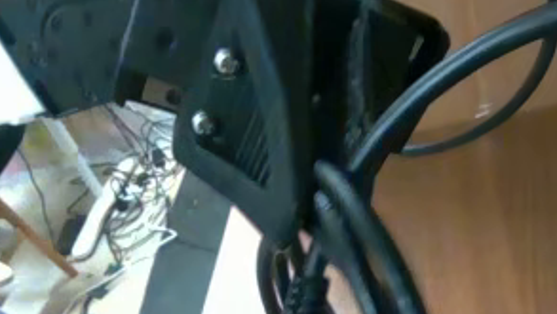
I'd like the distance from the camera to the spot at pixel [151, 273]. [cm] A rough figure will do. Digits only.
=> 215
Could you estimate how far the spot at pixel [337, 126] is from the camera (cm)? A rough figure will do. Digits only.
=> 17
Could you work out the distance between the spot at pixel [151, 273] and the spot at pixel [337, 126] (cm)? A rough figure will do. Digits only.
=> 207
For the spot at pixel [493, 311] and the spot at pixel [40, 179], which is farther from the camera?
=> spot at pixel [40, 179]
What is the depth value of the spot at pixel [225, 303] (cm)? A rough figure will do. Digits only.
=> 76
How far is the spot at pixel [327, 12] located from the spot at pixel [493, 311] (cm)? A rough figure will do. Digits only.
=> 52
